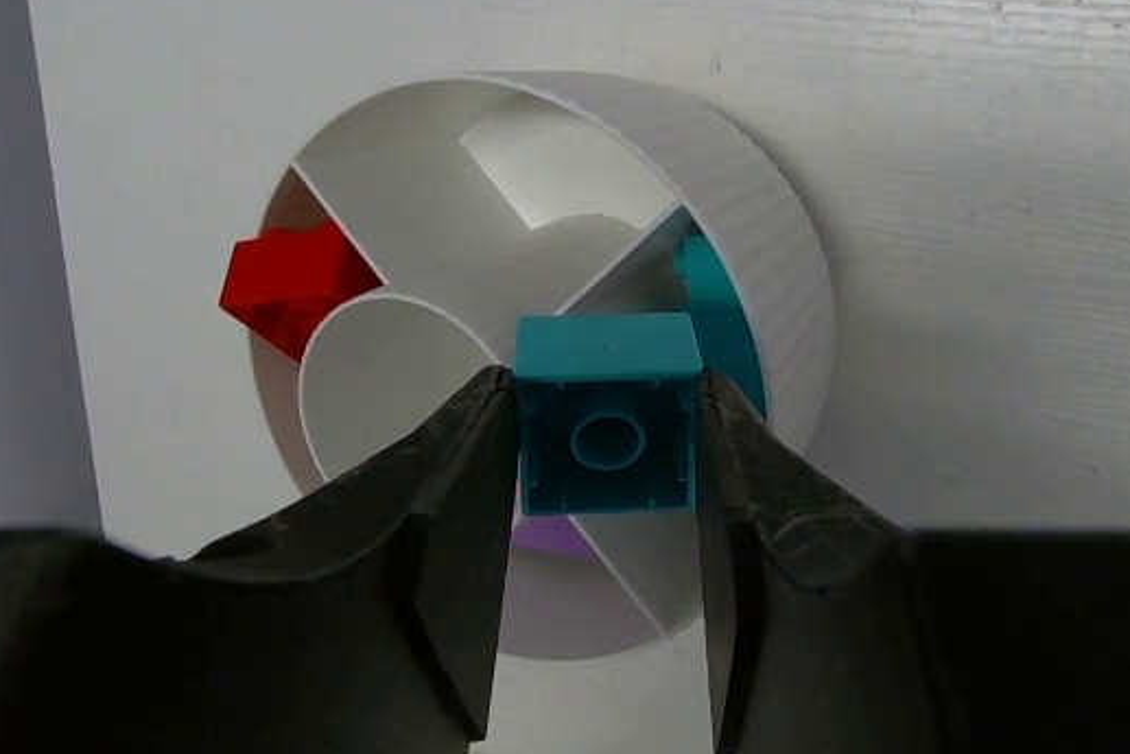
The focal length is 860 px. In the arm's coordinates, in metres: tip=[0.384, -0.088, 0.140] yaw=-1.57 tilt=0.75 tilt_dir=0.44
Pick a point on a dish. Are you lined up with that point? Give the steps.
Dish: pixel (770, 232)
Going straight down, the gripper lands at: (608, 391)
Offset right in the image ≈ 0.012 m
Offset up in the image ≈ 0.019 m
Image right, in the arm's axes = (cos(yaw), sin(yaw)) = (cos(-1.57), sin(-1.57)) = (0.001, -1.000)
Image up, in the arm's axes = (-sin(yaw), cos(yaw)) = (1.000, 0.001)
Move = offset right · image right + offset up · image up = 0.012 · (0.001, -1.000) + 0.019 · (1.000, 0.001) = (0.019, -0.012) m
Goal = tip + move = (0.384, -0.088) + (0.019, -0.012) = (0.403, -0.100) m
Distance to move = √(0.019² + (-0.012)²) = 0.022 m
Lined up (within 0.02 m)? 0.022 ≥ 0.02, so no
